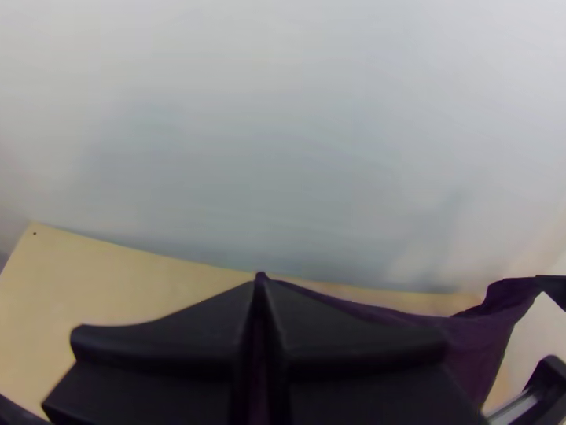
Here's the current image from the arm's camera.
camera-to-spot at pixel (172, 231) distance:
423 mm.
camera range to the spot at pixel (200, 267):
443 mm.
greater camera distance (the spot at pixel (93, 105), the spot at pixel (407, 201)):
The spot at pixel (407, 201).
the spot at pixel (234, 246) or the spot at pixel (312, 112) nearer camera:
The spot at pixel (312, 112).
the spot at pixel (172, 231) distance from the spot at pixel (407, 201):
417 mm.
